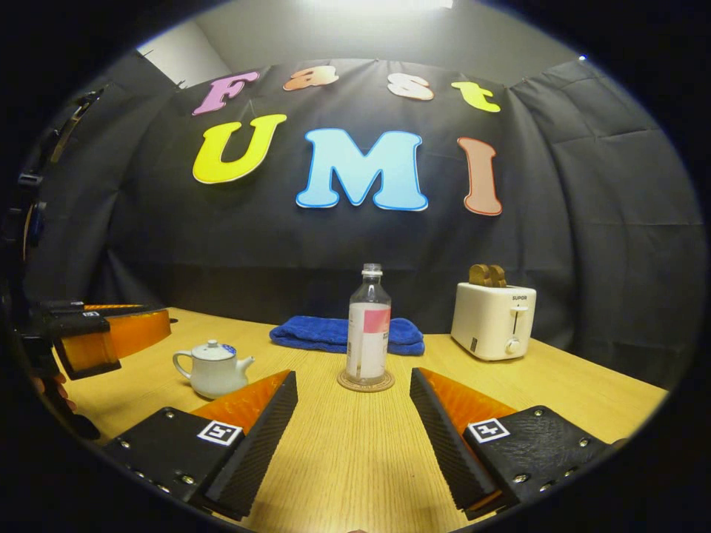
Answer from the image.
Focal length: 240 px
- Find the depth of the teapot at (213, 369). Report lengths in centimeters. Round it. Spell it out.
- twenty centimetres
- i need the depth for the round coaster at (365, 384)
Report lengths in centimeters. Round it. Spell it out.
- twenty-nine centimetres
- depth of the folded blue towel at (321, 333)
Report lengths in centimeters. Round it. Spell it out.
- forty-six centimetres
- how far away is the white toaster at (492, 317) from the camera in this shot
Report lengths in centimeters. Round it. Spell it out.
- thirty-seven centimetres
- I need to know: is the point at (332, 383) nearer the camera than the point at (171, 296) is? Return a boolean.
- true
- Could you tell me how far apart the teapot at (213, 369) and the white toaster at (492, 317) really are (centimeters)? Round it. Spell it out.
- forty-four centimetres
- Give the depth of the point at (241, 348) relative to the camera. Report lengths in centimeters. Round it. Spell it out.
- forty-one centimetres
